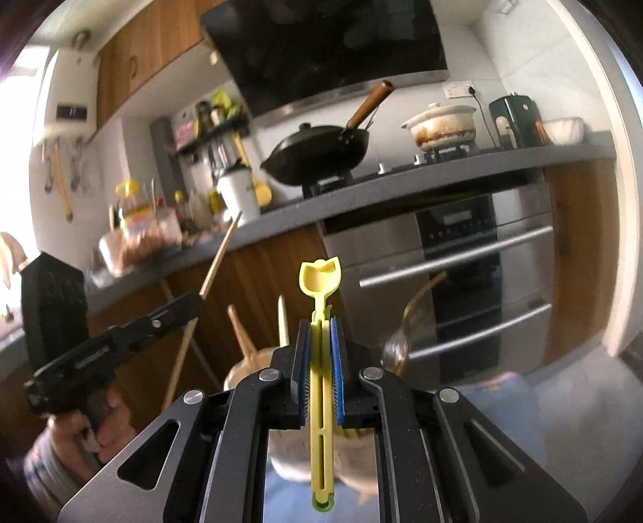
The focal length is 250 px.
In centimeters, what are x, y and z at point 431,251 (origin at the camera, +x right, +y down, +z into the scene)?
(23.2, -3.1, 49.3)

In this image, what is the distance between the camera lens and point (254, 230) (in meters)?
0.50

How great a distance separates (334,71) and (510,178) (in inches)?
30.39

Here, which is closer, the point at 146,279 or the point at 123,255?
the point at 123,255

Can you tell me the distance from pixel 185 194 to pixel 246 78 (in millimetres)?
642

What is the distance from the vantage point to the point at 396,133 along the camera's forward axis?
924 mm

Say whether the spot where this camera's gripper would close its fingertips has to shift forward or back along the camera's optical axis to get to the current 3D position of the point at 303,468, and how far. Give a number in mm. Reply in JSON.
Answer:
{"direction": "forward", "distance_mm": 68}

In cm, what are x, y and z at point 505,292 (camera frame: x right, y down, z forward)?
(45.3, 6.6, 48.8)

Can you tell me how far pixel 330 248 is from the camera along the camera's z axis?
522 millimetres

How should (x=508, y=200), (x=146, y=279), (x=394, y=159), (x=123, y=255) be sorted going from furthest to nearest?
(x=394, y=159)
(x=146, y=279)
(x=123, y=255)
(x=508, y=200)

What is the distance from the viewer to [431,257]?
1.630ft

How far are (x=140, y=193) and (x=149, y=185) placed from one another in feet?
0.97

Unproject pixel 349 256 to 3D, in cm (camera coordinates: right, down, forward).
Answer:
(5.9, -2.1, 52.1)

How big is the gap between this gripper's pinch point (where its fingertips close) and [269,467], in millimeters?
256

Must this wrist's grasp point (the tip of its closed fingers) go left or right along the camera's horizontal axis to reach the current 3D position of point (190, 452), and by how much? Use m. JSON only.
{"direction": "left", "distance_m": 0.036}

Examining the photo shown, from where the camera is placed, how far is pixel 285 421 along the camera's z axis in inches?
2.61

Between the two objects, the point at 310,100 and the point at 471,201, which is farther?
the point at 310,100

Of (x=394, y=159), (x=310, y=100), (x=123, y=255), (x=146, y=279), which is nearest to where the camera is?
(x=123, y=255)

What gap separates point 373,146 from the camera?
96.2 centimetres

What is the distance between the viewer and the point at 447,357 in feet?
1.82

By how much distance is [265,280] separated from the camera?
0.56 meters

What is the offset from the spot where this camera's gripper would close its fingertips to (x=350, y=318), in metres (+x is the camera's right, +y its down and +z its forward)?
(0.064, 0.083, 0.433)

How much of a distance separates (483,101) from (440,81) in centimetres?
22.8

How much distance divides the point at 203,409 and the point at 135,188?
0.97 metres

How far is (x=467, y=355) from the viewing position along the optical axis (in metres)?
0.55

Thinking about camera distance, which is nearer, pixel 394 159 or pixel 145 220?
pixel 145 220

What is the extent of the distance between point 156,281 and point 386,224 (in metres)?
0.62
